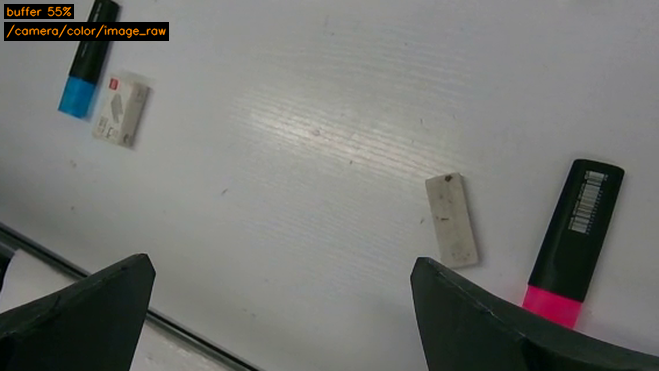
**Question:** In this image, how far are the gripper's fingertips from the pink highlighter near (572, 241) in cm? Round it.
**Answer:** 17

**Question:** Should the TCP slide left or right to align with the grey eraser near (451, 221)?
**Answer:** right

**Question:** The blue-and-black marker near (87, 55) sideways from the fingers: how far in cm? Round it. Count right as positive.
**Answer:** -18

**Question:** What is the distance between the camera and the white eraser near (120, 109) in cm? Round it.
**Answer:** 37

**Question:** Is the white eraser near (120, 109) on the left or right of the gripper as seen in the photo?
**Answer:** left

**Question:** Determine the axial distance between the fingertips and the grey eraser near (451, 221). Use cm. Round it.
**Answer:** 8

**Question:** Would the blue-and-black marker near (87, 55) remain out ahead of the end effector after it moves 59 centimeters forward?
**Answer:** no

